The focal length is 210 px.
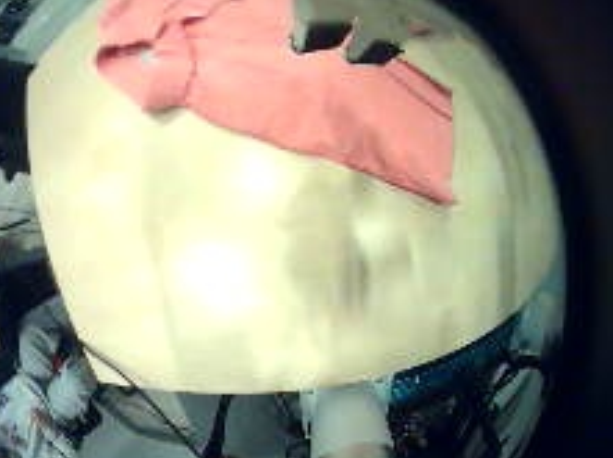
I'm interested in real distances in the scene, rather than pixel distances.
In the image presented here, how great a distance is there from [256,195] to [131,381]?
1.074ft

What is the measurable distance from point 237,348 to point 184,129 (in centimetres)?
25.3

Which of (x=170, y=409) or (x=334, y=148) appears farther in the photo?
(x=170, y=409)

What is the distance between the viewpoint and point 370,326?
0.711 ft

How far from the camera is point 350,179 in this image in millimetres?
210

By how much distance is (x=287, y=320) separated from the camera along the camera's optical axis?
0.679 feet

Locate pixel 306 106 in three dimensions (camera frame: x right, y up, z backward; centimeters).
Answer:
(1.0, 11.1, -19.2)

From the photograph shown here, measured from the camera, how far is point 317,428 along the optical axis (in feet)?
0.588

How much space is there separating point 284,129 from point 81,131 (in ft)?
0.933

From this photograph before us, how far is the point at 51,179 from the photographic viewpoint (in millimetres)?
164

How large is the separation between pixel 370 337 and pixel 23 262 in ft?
4.309

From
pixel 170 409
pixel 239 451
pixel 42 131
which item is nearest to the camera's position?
pixel 42 131

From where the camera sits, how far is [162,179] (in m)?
0.188

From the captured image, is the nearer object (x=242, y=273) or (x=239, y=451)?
(x=242, y=273)

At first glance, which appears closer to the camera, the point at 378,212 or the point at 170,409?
the point at 378,212

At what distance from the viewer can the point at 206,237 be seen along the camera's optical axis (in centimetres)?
19.5

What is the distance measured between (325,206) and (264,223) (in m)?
0.059

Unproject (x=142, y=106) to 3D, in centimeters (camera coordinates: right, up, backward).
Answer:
(-15.0, 14.5, -16.4)

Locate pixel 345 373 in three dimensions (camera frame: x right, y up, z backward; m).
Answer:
(0.059, -0.154, -0.216)

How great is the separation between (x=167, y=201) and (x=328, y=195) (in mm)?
163

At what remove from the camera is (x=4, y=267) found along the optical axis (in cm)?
21.0

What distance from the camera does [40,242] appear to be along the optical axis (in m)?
0.738

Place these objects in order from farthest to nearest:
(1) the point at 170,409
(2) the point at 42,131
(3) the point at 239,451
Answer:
1. (1) the point at 170,409
2. (3) the point at 239,451
3. (2) the point at 42,131
